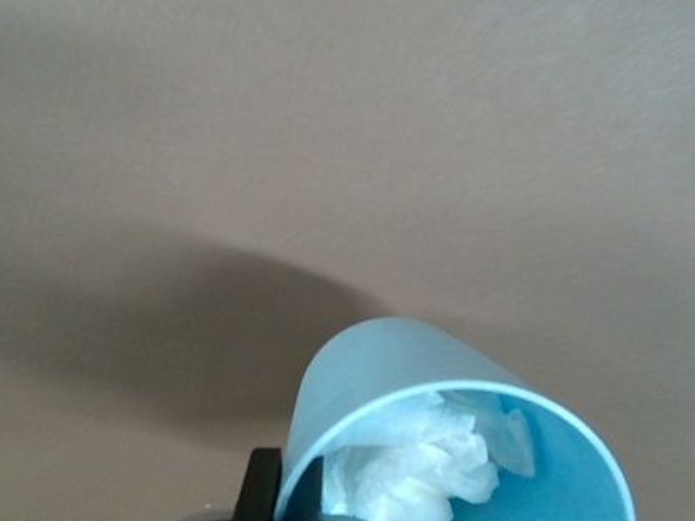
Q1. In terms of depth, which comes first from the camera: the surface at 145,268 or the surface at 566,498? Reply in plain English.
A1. For the surface at 145,268 versus the surface at 566,498, closer to the camera is the surface at 566,498.

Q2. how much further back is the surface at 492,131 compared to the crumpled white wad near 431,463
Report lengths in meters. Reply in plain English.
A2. The camera's distance to the surface at 492,131 is greater than its distance to the crumpled white wad near 431,463 by 0.032 m.

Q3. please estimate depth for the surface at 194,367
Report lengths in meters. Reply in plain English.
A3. The z-distance from the camera to the surface at 194,367 is 0.235 m.

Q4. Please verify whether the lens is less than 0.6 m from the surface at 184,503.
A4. Yes.

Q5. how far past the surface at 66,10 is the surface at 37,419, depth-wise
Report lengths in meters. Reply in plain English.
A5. The surface at 37,419 sits deeper in the scene than the surface at 66,10, by 0.041 m.

